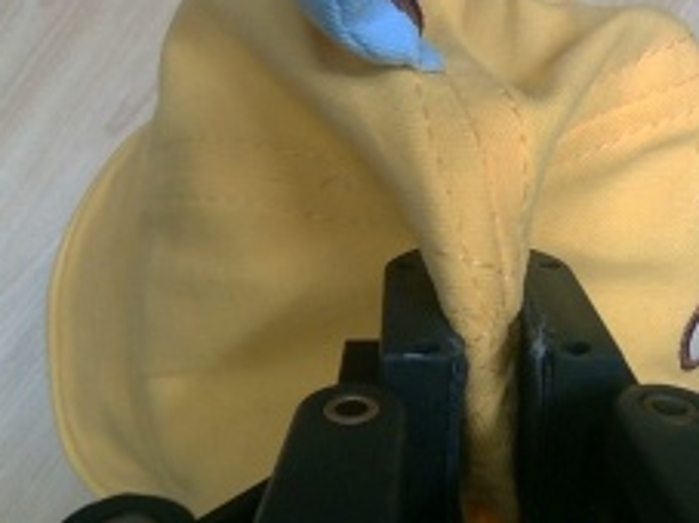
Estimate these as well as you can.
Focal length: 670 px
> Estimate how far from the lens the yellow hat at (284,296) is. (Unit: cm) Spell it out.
Fourteen centimetres.
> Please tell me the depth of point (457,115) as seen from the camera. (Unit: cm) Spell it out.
Nine centimetres.
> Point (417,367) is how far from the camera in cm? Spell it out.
Eight centimetres.
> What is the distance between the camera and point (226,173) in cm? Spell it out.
Fourteen centimetres.
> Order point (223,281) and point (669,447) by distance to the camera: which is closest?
Point (669,447).
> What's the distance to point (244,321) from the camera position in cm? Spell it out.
Fourteen centimetres.
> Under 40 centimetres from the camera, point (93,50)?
Yes.
